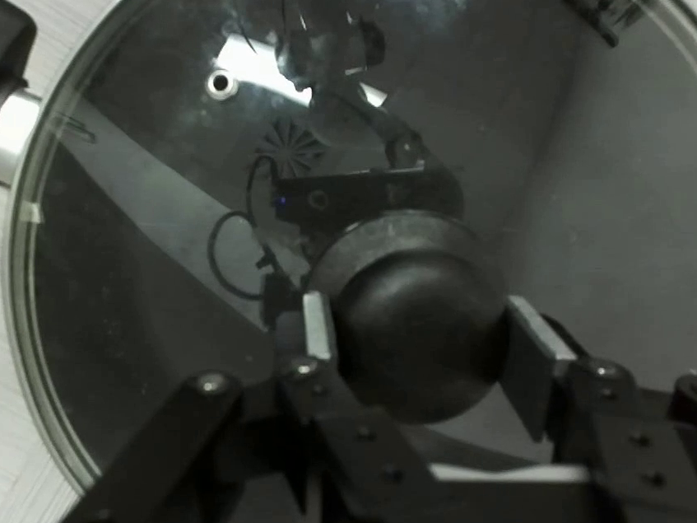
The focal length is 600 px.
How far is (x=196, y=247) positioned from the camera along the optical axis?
19.6cm

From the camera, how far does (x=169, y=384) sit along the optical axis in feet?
0.69

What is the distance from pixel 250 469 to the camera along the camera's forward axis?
0.377 ft

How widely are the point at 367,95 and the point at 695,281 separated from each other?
4.95 inches

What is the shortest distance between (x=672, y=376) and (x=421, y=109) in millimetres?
128

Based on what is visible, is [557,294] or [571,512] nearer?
[571,512]

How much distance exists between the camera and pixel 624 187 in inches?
8.08

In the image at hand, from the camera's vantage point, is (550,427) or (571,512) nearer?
(571,512)

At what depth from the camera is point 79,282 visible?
0.641 ft

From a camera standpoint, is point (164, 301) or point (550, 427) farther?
point (164, 301)

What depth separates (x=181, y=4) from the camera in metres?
0.17

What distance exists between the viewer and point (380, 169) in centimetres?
19.2

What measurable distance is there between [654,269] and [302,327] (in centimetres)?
12.8

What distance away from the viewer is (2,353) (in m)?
0.30

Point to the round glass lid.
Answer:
(644,240)

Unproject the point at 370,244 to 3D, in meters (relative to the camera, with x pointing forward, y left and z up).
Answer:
(0.162, -0.006, 0.005)

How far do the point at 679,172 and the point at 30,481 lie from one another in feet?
1.09

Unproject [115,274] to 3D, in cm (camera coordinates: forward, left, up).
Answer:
(19.7, 7.8, -0.4)
